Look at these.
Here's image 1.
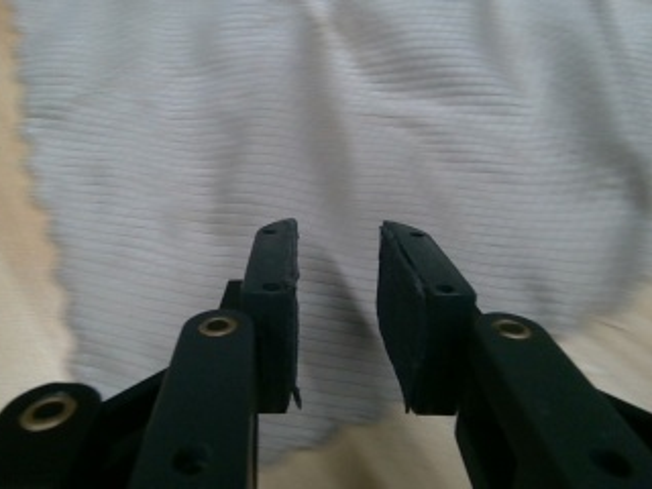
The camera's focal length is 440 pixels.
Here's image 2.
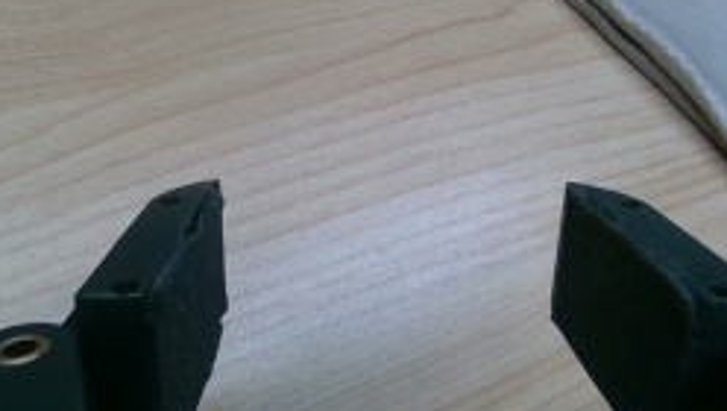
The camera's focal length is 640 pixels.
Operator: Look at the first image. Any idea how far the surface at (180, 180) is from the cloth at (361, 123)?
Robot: approx. 6.2 cm
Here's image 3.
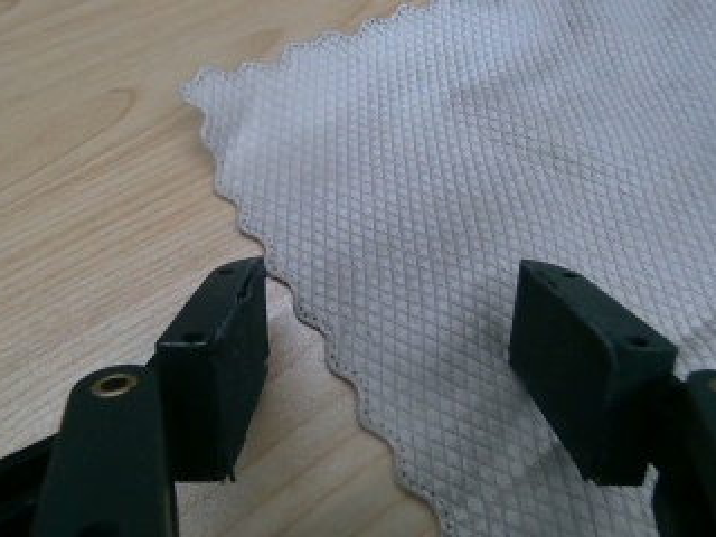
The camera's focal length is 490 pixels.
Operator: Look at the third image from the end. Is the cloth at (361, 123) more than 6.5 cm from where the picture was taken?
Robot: yep
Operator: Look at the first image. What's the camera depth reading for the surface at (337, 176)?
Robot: approx. 13.8 cm
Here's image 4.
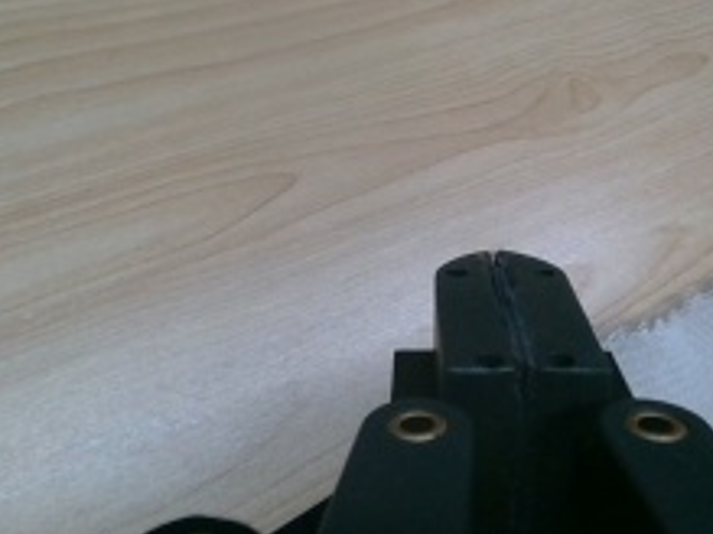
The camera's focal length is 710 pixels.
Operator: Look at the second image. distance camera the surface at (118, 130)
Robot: approx. 15.1 cm
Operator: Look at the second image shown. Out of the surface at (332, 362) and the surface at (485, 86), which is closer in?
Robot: the surface at (332, 362)
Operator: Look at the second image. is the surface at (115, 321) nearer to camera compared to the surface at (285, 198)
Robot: yep
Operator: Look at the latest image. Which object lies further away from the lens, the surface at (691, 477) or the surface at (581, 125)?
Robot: the surface at (581, 125)
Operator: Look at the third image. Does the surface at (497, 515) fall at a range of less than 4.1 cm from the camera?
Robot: nope
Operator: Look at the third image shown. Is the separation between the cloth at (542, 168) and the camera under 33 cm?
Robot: yep
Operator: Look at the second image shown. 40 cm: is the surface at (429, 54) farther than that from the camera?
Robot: nope
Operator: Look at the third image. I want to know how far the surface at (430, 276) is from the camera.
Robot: approx. 11.7 cm
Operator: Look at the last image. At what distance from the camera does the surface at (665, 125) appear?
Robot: approx. 23.6 cm
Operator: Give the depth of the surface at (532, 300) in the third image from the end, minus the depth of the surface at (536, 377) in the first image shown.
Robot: 8.7 cm
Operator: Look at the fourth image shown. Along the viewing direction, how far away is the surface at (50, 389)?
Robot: approx. 17.9 cm
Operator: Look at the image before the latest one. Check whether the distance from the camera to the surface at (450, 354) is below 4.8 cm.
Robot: nope
